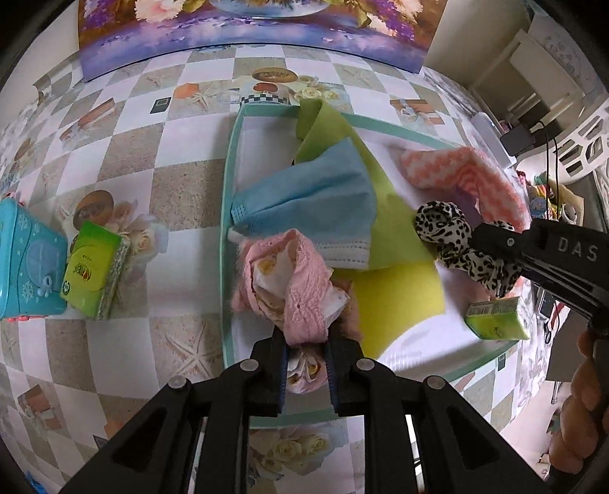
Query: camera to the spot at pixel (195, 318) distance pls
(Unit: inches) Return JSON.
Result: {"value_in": 5.7}
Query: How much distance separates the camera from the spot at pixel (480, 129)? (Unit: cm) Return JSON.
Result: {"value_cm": 28.4}
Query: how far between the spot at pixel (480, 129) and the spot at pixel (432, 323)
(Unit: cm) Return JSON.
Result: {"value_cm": 38.3}
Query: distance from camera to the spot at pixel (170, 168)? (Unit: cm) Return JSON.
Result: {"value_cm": 16.2}
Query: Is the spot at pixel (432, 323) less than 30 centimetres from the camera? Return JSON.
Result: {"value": true}
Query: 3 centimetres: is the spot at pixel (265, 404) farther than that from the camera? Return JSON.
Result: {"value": true}
